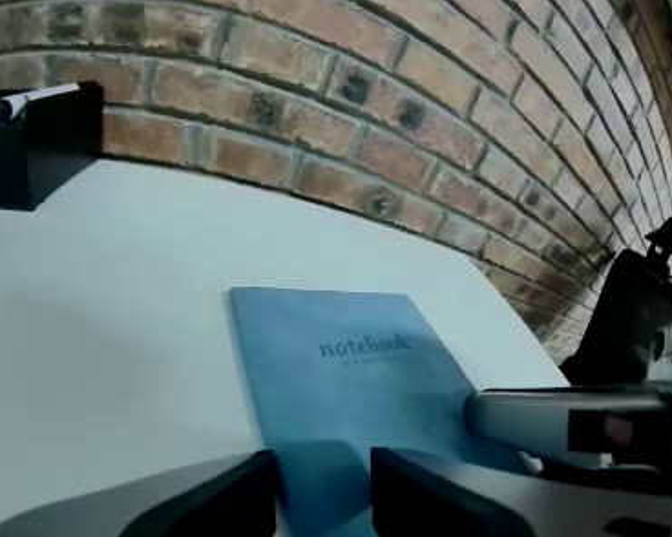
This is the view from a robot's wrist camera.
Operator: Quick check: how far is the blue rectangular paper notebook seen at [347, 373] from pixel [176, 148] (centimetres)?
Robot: 30.7 centimetres.
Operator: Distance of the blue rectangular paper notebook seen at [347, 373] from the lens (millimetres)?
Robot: 131 millimetres.
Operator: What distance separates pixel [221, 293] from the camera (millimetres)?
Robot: 165 millimetres.
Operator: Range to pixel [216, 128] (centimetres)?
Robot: 28.5 centimetres.
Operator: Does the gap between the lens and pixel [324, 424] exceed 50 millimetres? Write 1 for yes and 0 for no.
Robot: 1
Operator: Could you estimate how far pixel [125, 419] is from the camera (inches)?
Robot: 3.3 inches.
